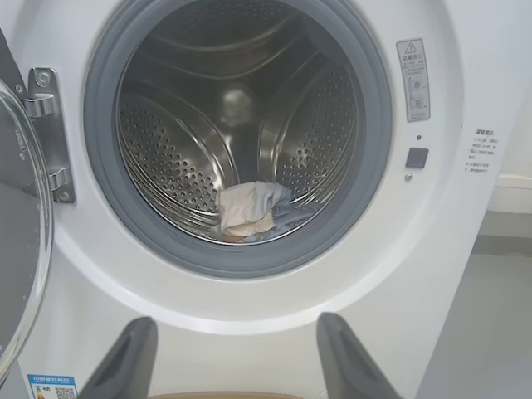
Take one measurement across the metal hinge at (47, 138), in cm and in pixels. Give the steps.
True size ≈ 13.5 cm
Endpoints: (36, 68), (57, 202)
Size in the image = √((57 - 36)² + (202 - 68)²) = 136 px
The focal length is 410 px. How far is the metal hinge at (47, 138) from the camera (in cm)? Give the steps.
Distance from the camera = focal length · true size / size in the image = 410 · 13.5 / 136 = 40.7 cm
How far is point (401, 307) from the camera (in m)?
0.52
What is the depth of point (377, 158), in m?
0.45
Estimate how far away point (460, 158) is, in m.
0.43
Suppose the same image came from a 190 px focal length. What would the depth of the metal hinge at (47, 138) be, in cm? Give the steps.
Distance from the camera = focal length · true size / size in the image = 190 · 13.5 / 136 = 18.9 cm
